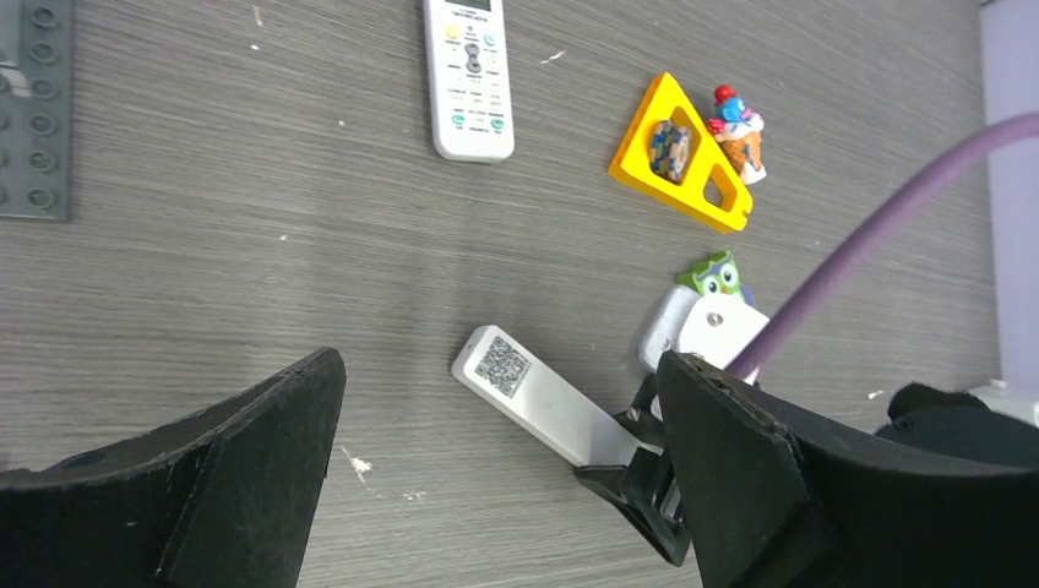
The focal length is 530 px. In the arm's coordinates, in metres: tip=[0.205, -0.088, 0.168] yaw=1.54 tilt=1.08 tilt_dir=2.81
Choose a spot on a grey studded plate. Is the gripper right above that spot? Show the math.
Grey studded plate: at (31, 110)
Going straight down, the gripper lands at: (371, 362)
Gap right in the picture ≈ -0.150 m
Gap up in the picture ≈ 0.106 m
Picture right, in the arm's axes = (cos(yaw), sin(yaw)) = (cos(1.54), sin(1.54)) = (0.031, 1.000)
Picture up, in the arm's axes = (-sin(yaw), cos(yaw)) = (-1.000, 0.031)
Move = gap right × picture right + gap up × picture up = -0.150 × (0.031, 1.000) + 0.106 × (-1.000, 0.031) = (-0.111, -0.147) m
New position = tip + move = (0.205, -0.088) + (-0.111, -0.147) = (0.094, -0.235) m
Length of the move = √((-0.111)² + (-0.147)²) = 0.184 m
Lined up (within 0.02 m)? 0.184 ≥ 0.02, so no
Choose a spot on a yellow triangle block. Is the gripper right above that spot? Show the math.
Yellow triangle block: at (700, 177)
Going straight down, the gripper lands at: (371, 362)
Gap right in the picture ≈ 0.239 m
Gap up in the picture ≈ 0.140 m
Picture right, in the arm's axes = (cos(yaw), sin(yaw)) = (cos(1.54), sin(1.54)) = (0.031, 1.000)
Picture up, in the arm's axes = (-sin(yaw), cos(yaw)) = (-1.000, 0.031)
Move = gap right × picture right + gap up × picture up = 0.239 × (0.031, 1.000) + 0.140 × (-1.000, 0.031) = (-0.133, 0.243) m
New position = tip + move = (0.205, -0.088) + (-0.133, 0.243) = (0.072, 0.155) m
Length of the move = √((-0.133)² + 0.243²) = 0.277 m
Lined up (within 0.02 m)? 0.277 ≥ 0.02, so no
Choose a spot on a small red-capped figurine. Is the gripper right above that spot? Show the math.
Small red-capped figurine: at (735, 130)
Going straight down, the gripper lands at: (371, 362)
Gap right in the picture ≈ 0.262 m
Gap up in the picture ≈ 0.177 m
Picture right, in the arm's axes = (cos(yaw), sin(yaw)) = (cos(1.54), sin(1.54)) = (0.031, 1.000)
Picture up, in the arm's axes = (-sin(yaw), cos(yaw)) = (-1.000, 0.031)
Move = gap right × picture right + gap up × picture up = 0.262 × (0.031, 1.000) + 0.177 × (-1.000, 0.031) = (-0.169, 0.267) m
New position = tip + move = (0.205, -0.088) + (-0.169, 0.267) = (0.036, 0.179) m
Length of the move = √((-0.169)² + 0.267²) = 0.316 m
Lined up (within 0.02 m)? 0.316 ≥ 0.02, so no
